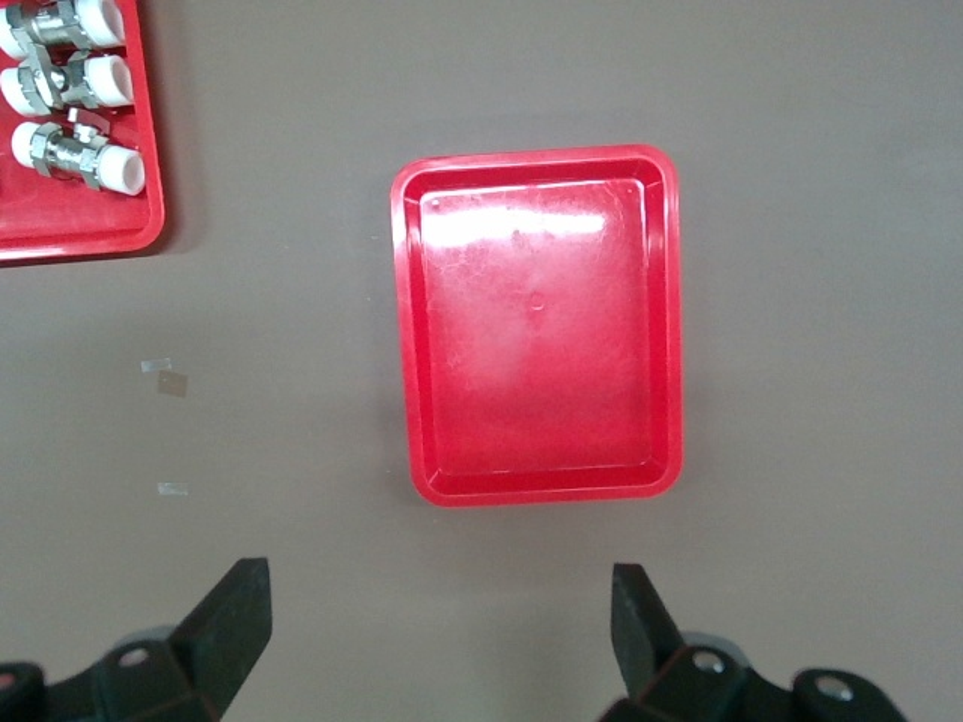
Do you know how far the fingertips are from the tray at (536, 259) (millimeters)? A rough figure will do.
Around 436mm.
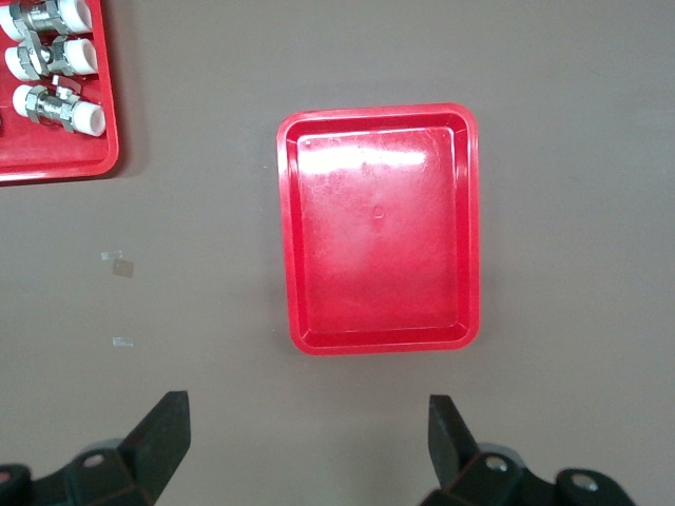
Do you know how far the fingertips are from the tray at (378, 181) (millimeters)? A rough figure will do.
Around 438mm.
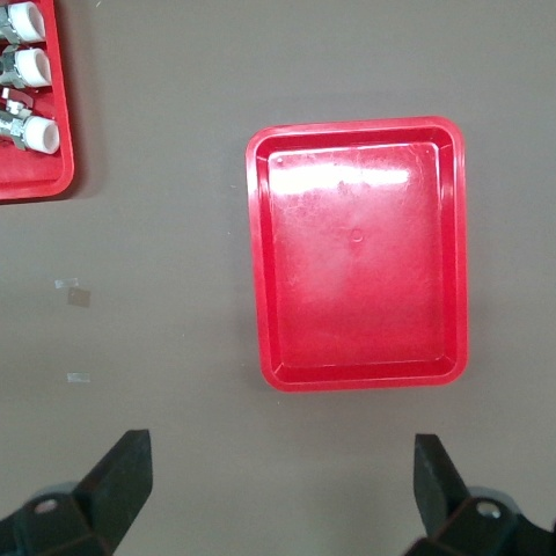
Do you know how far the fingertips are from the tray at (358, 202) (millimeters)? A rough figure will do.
Around 442mm.
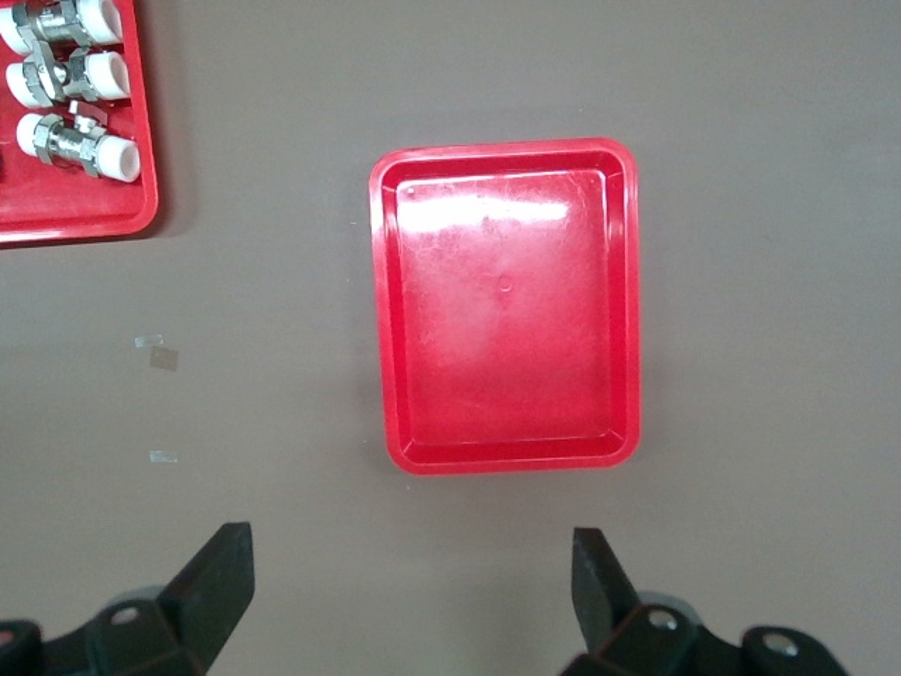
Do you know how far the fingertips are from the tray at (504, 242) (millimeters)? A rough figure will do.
Around 438mm.
